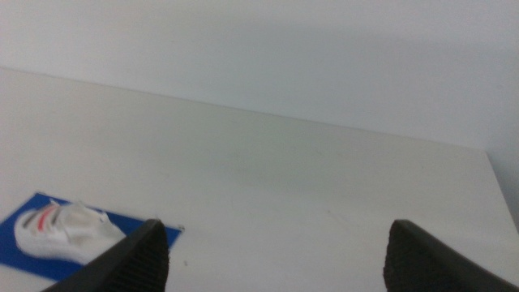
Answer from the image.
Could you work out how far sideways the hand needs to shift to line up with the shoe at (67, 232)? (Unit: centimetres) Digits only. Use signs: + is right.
-19.4

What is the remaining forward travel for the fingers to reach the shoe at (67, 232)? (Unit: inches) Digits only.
8.2

